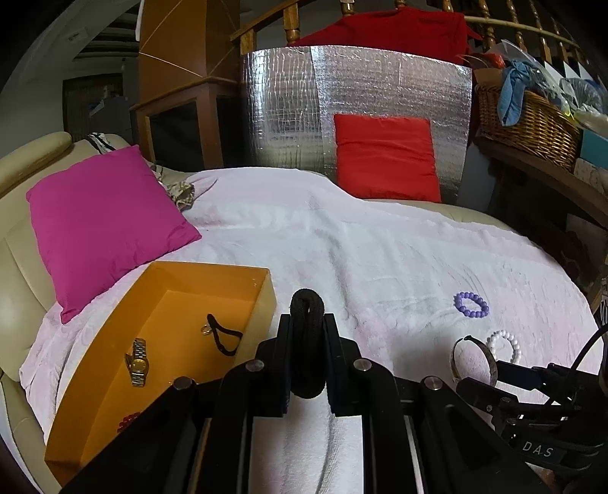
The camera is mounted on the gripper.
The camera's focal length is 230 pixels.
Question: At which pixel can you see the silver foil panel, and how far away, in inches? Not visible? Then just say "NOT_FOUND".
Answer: (353, 95), 30.3 inches

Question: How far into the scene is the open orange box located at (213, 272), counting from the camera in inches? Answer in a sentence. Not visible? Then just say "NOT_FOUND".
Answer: Seen from the camera, the open orange box located at (213, 272) lies at a depth of 11.5 inches.

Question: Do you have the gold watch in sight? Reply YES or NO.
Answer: YES

